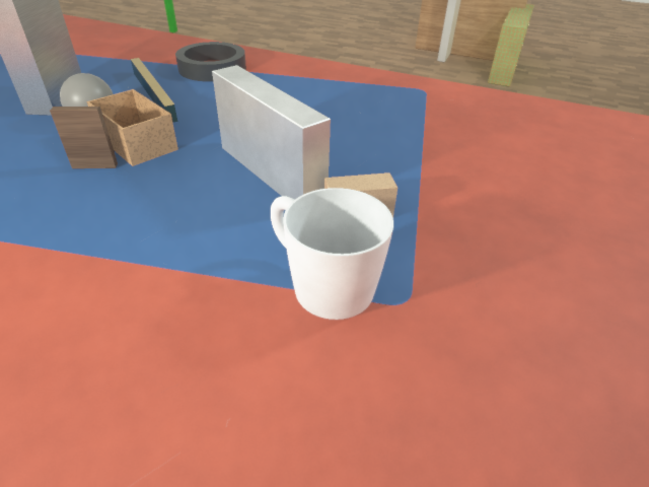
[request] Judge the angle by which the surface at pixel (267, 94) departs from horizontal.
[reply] roughly 0°
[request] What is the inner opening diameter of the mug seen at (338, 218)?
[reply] roughly 3 inches
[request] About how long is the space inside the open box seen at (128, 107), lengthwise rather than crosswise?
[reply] roughly 3 inches
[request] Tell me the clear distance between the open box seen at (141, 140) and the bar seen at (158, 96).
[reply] roughly 1 inch
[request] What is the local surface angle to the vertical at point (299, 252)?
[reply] roughly 3°
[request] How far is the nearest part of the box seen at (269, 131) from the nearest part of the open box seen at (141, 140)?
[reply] roughly 2 inches
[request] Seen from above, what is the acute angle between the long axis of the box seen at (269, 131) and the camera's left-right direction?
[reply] roughly 51°
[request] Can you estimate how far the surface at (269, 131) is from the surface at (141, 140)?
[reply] roughly 6 inches
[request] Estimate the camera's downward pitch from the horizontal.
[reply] roughly 41°
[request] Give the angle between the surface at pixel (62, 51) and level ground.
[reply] roughly 90°
